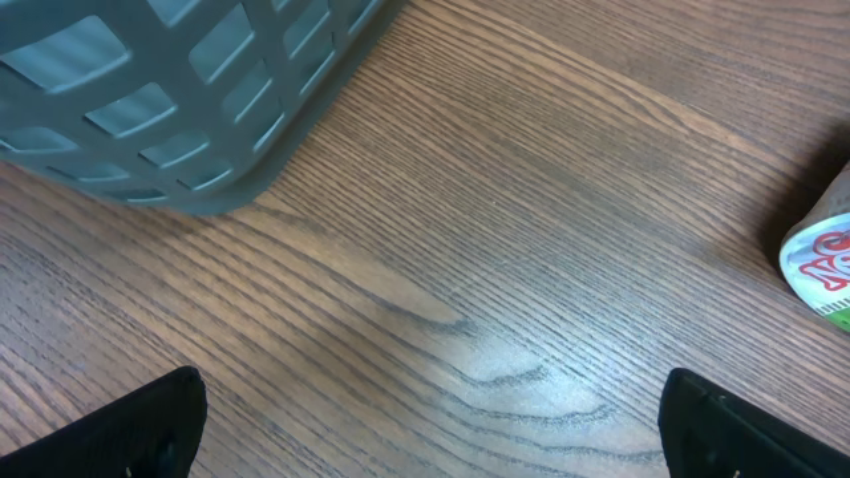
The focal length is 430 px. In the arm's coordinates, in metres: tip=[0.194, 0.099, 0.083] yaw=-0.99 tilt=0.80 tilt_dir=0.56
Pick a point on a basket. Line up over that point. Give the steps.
Basket: at (166, 133)
Where the gripper would land: (419, 393)
Offset right in the image: about -0.076 m
Offset up in the image: about 0.072 m
Image right, in the arm's axes = (cos(yaw), sin(yaw)) = (cos(-0.99), sin(-0.99)) = (0.549, -0.836)
Image up, in the arm's axes = (-sin(yaw), cos(yaw)) = (0.836, 0.549)
Move = offset right * image right + offset up * image up = -0.076 * (0.549, -0.836) + 0.072 * (0.836, 0.549) = (0.018, 0.103) m
New position = tip + move = (0.194, 0.099) + (0.018, 0.103) = (0.212, 0.202) m
Distance to move = sqrt(0.018^2 + 0.103^2) = 0.105 m
Already lined up (within 0.02 m)? 0.105 >= 0.02, so no
